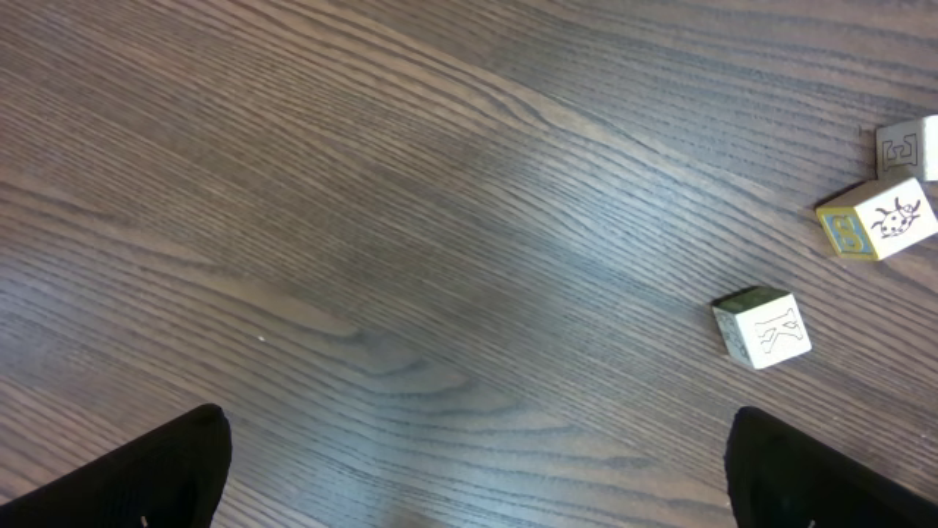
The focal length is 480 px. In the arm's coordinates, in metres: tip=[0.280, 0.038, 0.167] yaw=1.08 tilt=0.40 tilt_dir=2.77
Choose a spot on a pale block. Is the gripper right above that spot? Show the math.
Pale block: pixel (906, 140)
Going straight down, the gripper lands at: (484, 306)
Error right in the image ~ 0.206 m
Error up in the image ~ 0.090 m
Image right, in the arm's axes = (cos(yaw), sin(yaw)) = (cos(1.08), sin(1.08)) = (0.471, 0.882)
Image up, in the arm's axes = (-sin(yaw), cos(yaw)) = (-0.882, 0.471)
Move = error right * image right + error up * image up = 0.206 * (0.471, 0.882) + 0.090 * (-0.882, 0.471) = (0.018, 0.224) m
Goal = tip + move = (0.280, 0.038) + (0.018, 0.224) = (0.298, 0.262) m
Distance to move = sqrt(0.018**2 + 0.224**2) = 0.225 m
Lined up (within 0.02 m)? 0.225 >= 0.02, so no
